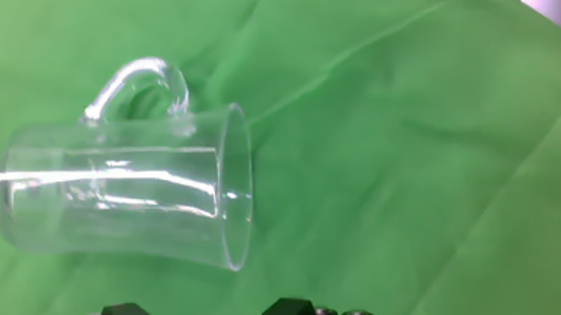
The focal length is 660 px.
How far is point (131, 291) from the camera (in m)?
0.410
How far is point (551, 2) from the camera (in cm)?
38.6
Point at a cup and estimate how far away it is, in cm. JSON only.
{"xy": [116, 185], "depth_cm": 33.8}
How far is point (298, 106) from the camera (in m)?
0.400
